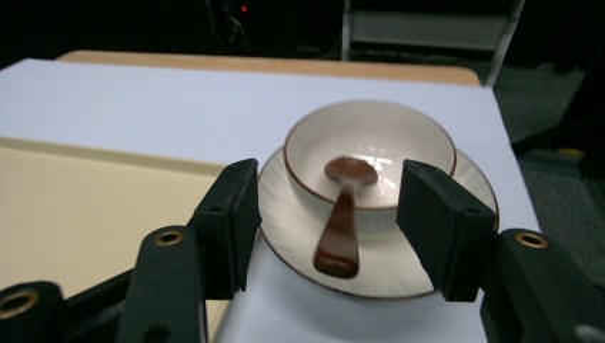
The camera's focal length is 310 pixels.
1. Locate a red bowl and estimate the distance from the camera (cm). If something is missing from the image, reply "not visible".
not visible
2. Is pixel x=203, y=230 farther from the camera than pixel x=206, y=113, or is it the other way around? Reply in plain English.
Pixel x=206, y=113 is more distant.
3. Locate the saucer and estimate the distance from the camera (cm). If something is missing from the image, reply "not visible".
x=286, y=215, 24.0 centimetres
